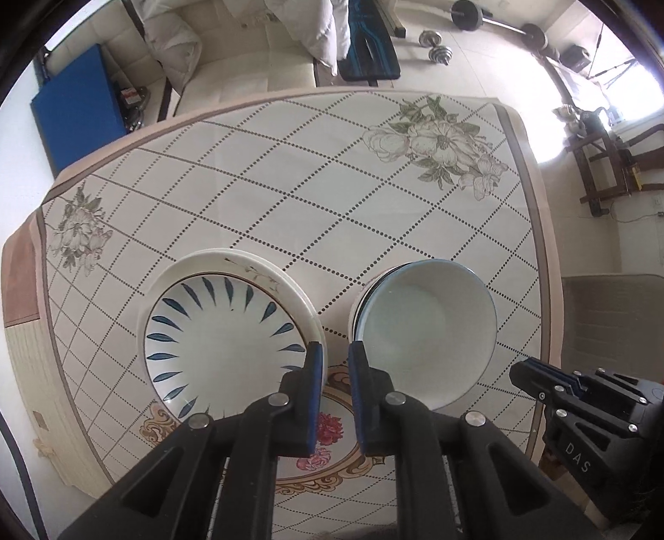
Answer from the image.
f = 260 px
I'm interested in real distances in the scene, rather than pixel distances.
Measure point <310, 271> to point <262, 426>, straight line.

About 20.9 centimeters

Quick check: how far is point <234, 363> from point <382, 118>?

About 32.3 centimeters

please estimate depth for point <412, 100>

About 27.3 centimeters

